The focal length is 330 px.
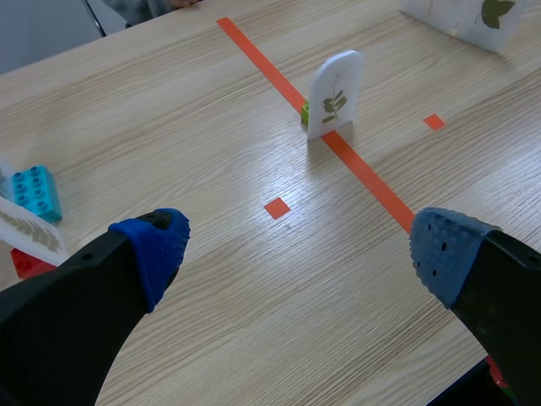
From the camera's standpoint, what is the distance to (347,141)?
0.376 m

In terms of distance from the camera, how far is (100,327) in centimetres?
8.0

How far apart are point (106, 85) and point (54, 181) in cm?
15.3

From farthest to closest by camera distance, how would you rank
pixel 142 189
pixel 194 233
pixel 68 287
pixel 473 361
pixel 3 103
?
1. pixel 3 103
2. pixel 142 189
3. pixel 194 233
4. pixel 473 361
5. pixel 68 287

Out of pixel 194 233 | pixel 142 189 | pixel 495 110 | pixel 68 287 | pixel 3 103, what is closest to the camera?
pixel 68 287

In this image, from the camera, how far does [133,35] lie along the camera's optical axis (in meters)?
0.484

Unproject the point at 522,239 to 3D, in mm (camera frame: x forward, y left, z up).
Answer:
(313, -238, -29)

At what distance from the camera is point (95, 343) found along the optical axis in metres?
0.079

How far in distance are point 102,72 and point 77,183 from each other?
180 millimetres

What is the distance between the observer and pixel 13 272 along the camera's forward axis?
0.315 metres

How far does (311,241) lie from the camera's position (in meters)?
0.321

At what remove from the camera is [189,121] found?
39.9cm

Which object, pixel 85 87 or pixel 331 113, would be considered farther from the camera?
pixel 85 87

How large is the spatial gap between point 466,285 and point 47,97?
51.4 cm

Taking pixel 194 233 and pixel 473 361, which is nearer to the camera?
pixel 473 361

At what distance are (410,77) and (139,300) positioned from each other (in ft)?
1.421

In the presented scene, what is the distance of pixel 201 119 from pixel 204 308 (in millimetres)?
224

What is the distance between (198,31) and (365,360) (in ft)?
1.557

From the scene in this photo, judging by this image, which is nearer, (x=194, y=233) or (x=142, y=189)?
(x=194, y=233)

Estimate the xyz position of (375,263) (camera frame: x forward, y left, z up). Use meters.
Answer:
(0.308, -0.095, -0.050)

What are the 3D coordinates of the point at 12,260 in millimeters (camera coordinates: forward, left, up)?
(322, 256, -49)

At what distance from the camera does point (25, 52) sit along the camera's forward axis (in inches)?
26.97

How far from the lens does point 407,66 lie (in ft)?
1.408
